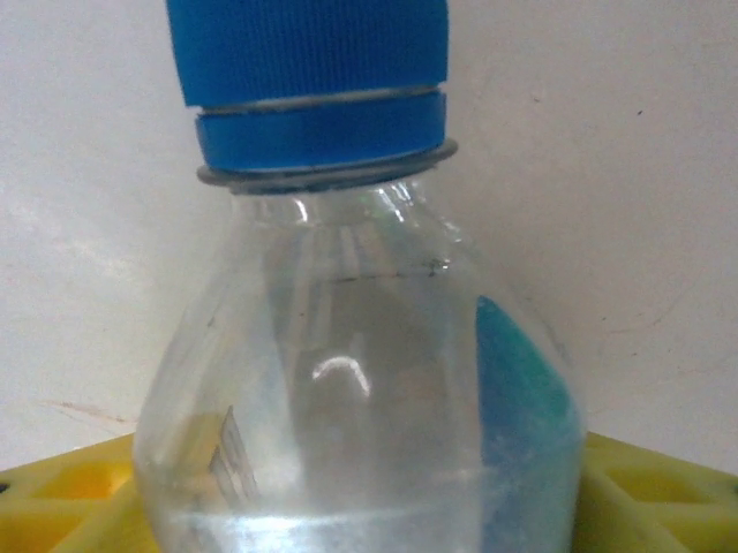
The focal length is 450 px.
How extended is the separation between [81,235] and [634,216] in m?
0.108

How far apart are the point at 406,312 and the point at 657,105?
6.1 centimetres

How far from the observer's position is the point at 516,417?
0.093 metres

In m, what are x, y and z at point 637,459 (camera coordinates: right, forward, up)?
(0.043, 0.072, -0.029)

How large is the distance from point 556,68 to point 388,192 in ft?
0.120

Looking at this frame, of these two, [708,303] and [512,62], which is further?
[708,303]

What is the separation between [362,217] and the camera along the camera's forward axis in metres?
0.086

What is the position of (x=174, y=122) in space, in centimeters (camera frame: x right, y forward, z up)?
(-3.3, 7.8, 2.7)

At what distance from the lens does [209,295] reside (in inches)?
3.53

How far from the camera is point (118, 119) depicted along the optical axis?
7.7 cm

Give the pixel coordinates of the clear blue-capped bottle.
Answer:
(359, 381)

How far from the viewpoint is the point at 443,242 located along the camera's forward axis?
9.0 centimetres

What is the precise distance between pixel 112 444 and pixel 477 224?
7.7cm

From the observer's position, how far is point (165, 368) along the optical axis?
0.313 feet

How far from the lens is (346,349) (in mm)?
90

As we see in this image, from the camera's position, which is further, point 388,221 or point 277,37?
point 388,221

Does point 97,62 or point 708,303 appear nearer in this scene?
point 97,62

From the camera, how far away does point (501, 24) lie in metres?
0.076
